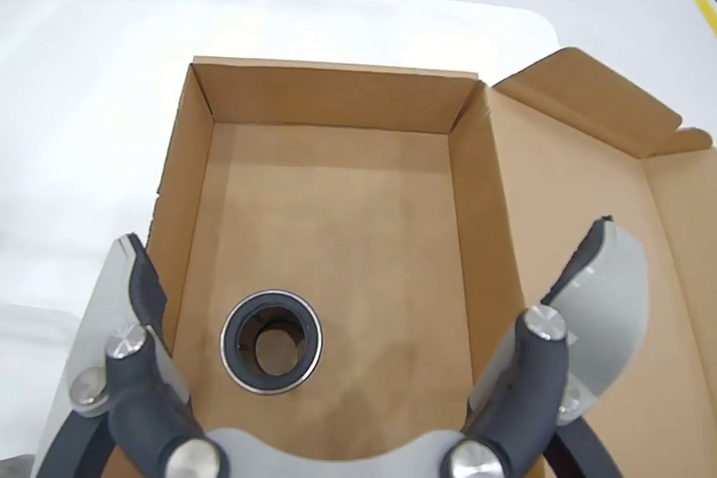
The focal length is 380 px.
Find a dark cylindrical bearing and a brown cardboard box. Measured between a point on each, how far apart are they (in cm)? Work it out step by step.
Dark cylindrical bearing: pixel (275, 316), depth ≈ 21.5 cm
Brown cardboard box: pixel (419, 206), depth ≈ 29.6 cm
Offset in the image plane ≈ 11.4 cm
Depth offset = 29.6 - 21.5 = 8.1 cm
Distance = √(offset in the image plane² + depth offset²) = √(11.4² + 8.1²) = 14.0 cm
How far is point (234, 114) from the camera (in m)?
0.303
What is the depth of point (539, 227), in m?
0.236
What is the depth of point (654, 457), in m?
0.213
